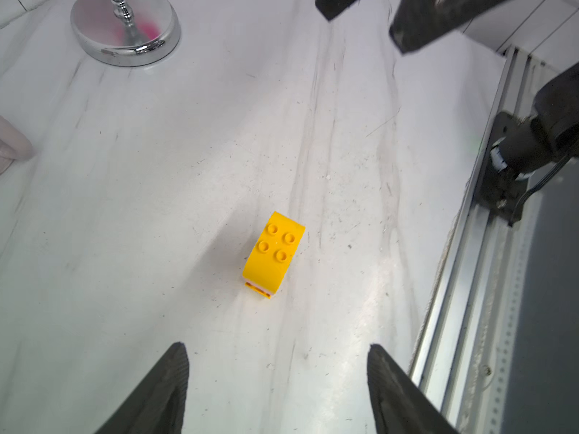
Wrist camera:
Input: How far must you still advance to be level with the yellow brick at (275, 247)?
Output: approximately 105 millimetres
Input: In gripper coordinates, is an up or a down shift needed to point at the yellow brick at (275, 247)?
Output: down
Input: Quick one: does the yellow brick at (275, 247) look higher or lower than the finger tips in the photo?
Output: higher
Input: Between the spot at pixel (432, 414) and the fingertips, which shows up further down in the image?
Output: the spot at pixel (432, 414)
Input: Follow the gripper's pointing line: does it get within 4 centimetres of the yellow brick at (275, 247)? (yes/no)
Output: yes
